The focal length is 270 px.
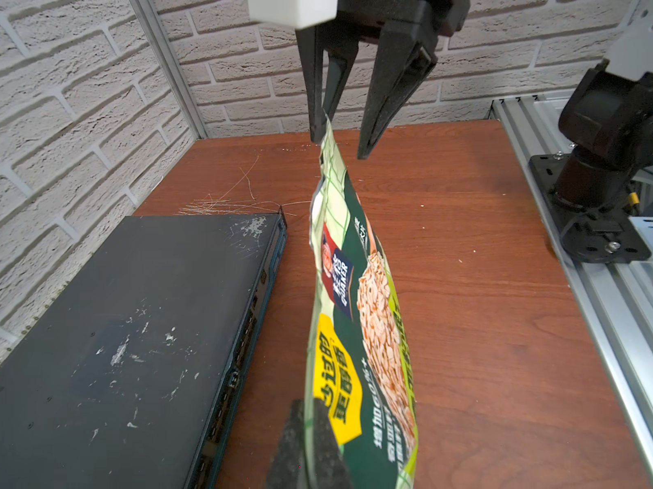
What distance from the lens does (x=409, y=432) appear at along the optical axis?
138mm

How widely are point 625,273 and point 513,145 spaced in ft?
0.871

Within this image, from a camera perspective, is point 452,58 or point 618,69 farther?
point 452,58

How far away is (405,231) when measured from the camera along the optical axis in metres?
0.410

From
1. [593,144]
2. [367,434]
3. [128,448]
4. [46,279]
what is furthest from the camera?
[46,279]

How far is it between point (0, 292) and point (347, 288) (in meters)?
0.531

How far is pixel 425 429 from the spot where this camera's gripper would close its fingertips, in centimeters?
20.9

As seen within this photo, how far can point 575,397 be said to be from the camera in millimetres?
253

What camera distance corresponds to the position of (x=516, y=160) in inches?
18.99

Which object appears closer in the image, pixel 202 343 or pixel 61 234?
pixel 202 343

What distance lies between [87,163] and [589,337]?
756mm

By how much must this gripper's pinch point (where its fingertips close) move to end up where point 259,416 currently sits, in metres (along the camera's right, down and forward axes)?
(-0.062, 0.110, 0.176)

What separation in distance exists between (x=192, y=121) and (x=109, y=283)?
1.696ft

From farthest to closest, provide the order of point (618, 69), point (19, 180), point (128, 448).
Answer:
point (19, 180), point (618, 69), point (128, 448)

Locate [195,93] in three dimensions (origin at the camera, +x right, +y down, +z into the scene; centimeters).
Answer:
(-34.6, -37.3, 71.2)

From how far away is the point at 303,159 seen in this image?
58.4 centimetres

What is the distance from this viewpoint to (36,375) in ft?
0.929

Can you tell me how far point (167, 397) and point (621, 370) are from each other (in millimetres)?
423

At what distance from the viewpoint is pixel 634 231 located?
34.3cm

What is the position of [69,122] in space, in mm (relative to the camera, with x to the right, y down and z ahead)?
(-443, -197, 450)

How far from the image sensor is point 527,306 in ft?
1.030

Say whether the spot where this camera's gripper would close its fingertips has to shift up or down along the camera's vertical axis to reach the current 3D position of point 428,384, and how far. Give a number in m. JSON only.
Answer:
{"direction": "down", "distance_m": 0.076}

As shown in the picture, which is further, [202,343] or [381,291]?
[202,343]

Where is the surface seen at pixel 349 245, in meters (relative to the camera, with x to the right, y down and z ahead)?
(0.012, 0.001, 0.152)

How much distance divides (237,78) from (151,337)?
1.992 ft

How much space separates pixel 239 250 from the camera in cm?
36.9

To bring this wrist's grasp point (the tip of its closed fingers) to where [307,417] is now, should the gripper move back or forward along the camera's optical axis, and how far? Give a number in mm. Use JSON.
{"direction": "back", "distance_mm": 17}
